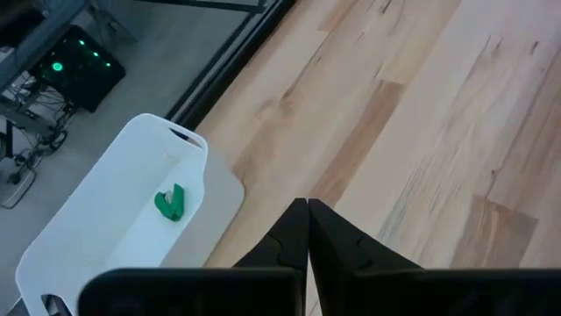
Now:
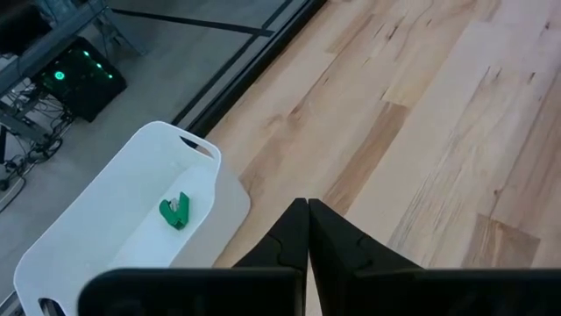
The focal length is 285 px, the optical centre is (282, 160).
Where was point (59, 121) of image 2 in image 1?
[62, 113]
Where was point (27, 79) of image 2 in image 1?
[26, 72]
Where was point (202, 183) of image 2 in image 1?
[196, 174]
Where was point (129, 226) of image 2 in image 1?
[126, 219]
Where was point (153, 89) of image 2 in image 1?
[152, 76]
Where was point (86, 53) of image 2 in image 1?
[81, 41]
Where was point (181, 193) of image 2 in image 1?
[176, 185]
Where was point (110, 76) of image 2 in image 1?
[108, 65]
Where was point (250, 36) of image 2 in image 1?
[247, 14]
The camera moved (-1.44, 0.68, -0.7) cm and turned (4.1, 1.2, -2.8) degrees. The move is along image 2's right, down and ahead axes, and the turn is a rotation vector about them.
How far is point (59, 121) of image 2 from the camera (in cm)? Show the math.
In image 1: (62, 113)
Lens distortion: small
With the camera's turn undone = (62, 113) rotated by (-4.1, -1.2, 2.8) degrees = (57, 122)
Shift in x = 57 − 59 = -2 px, too small to triangulate
Estimated depth ≈ 250.8 cm
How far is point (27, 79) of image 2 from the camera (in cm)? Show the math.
In image 1: (26, 72)
Lens distortion: small
With the camera's turn undone = (26, 72) rotated by (-4.1, -1.2, 2.8) degrees = (25, 80)
Shift in x = 25 − 27 = -2 px, too small to triangulate
Estimated depth ≈ 209.9 cm
